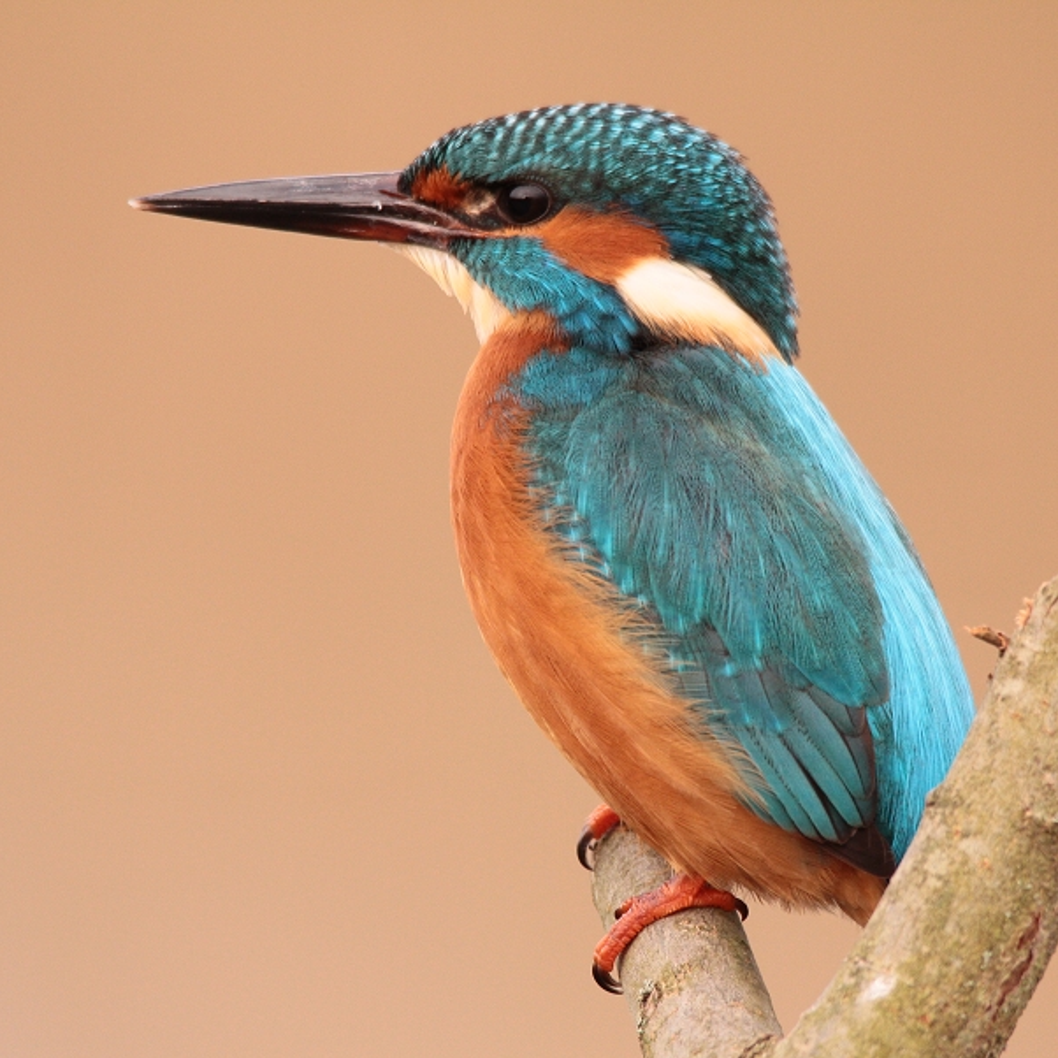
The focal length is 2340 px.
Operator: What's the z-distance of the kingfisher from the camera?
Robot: 29.3 cm
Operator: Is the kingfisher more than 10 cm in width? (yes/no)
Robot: no
